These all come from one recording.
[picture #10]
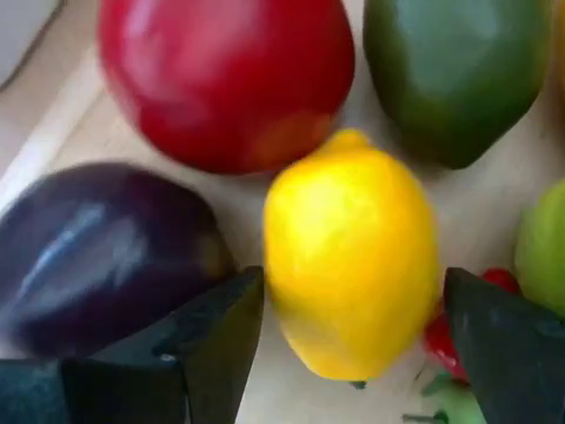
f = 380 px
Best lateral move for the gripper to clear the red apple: right.
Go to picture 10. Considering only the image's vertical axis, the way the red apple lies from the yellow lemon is up.
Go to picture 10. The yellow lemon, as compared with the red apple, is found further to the right in the image.
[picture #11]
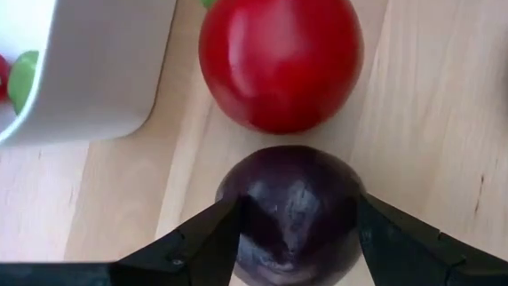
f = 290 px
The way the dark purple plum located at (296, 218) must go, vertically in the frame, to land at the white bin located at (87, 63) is up.
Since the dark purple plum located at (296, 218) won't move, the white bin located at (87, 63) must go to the right in the image to meet it.
